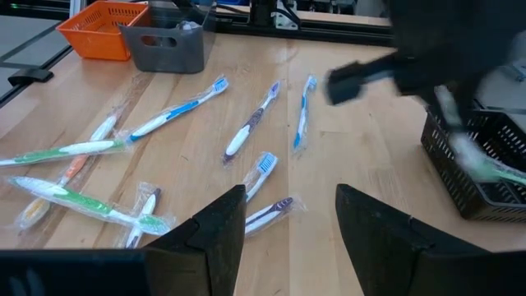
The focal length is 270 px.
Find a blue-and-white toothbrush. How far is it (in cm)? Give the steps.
Pixel: (176, 110)
Edges: (129, 141), (227, 80)
Size in the image = √((227 - 129)² + (141 - 80)²) = 115 px
Physical size ≈ 17.9 cm
Depth = focal length × physical size / size in the image = 270 × 17.9 / 115 = 42.0 cm
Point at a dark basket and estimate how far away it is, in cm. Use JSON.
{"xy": [490, 201], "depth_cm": 25.6}
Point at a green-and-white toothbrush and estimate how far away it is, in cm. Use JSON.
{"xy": [46, 190], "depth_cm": 26.7}
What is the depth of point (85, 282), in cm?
3.6
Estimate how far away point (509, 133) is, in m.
0.342
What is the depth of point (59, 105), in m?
0.395
